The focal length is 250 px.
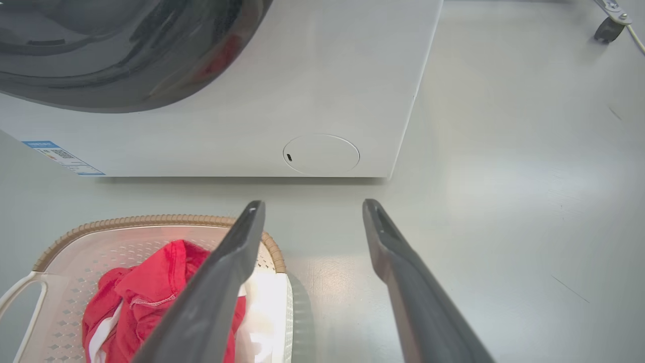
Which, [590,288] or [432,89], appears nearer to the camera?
[590,288]

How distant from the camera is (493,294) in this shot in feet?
1.054

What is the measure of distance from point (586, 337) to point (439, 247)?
0.202 m

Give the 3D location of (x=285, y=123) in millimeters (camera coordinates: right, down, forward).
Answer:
(-39, -63, 274)

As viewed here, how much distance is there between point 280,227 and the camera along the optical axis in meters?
0.401

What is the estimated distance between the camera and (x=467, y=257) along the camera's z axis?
34.7 cm

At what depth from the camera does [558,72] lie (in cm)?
50.0

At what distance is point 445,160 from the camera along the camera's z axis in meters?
0.426

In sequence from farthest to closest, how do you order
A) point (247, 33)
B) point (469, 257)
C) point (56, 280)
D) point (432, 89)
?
point (432, 89)
point (469, 257)
point (56, 280)
point (247, 33)

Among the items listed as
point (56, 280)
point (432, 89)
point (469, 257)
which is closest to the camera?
point (56, 280)

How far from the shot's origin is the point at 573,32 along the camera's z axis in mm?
559

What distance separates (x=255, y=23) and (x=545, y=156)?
19.84 inches

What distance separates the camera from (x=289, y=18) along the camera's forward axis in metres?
0.171

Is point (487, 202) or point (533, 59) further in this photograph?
point (533, 59)

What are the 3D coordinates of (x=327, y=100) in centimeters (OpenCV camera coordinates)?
(0.6, -7.8, 24.1)

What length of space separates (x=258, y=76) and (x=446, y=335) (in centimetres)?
22.3

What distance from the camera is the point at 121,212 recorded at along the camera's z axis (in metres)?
0.448

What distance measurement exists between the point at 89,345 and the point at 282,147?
1.061 ft

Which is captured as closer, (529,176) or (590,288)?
(590,288)

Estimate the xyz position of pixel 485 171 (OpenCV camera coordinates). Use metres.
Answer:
(0.275, -0.015, 0.408)

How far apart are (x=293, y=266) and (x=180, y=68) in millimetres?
291

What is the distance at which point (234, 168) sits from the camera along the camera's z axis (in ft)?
1.229

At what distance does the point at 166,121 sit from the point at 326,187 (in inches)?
9.82
